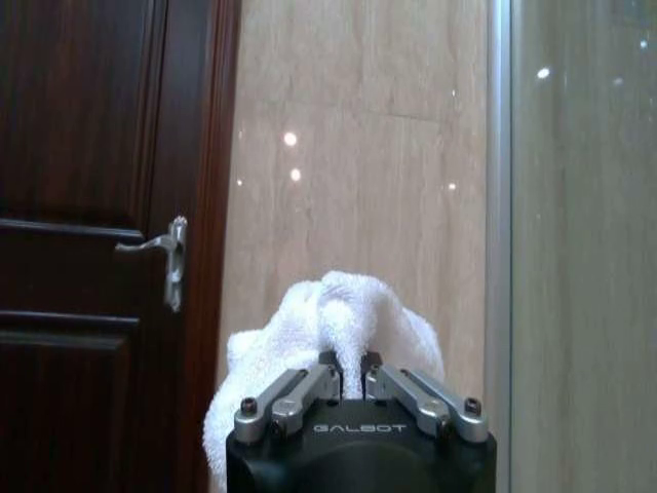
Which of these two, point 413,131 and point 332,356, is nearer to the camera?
point 332,356

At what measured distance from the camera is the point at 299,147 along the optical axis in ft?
2.127

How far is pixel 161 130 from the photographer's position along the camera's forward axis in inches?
28.36

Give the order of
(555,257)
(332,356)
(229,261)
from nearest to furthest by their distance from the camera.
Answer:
1. (332,356)
2. (229,261)
3. (555,257)

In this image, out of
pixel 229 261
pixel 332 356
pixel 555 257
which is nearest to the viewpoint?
pixel 332 356

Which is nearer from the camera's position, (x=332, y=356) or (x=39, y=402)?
(x=332, y=356)

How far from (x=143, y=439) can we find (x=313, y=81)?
25.27 inches

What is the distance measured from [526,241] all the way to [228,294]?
56.8 centimetres

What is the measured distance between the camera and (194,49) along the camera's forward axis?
2.431 ft

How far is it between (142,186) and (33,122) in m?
0.244

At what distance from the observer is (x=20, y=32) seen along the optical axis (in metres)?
0.711

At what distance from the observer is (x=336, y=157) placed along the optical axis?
655 mm

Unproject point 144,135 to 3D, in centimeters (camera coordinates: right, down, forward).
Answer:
(-40.8, -18.7, 71.7)

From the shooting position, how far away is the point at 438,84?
2.267ft

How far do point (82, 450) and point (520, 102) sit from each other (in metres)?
1.005

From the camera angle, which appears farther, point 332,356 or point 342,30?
point 342,30

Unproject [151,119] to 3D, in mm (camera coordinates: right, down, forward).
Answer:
(-395, -213, 721)

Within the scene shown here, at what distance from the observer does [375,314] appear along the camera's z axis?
0.202 meters

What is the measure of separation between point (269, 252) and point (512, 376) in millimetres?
505

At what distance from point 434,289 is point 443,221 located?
10.5 centimetres

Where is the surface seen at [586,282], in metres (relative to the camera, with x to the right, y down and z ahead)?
(0.505, 0.049, 0.660)

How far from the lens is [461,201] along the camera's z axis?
680 millimetres

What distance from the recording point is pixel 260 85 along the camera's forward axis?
650 millimetres
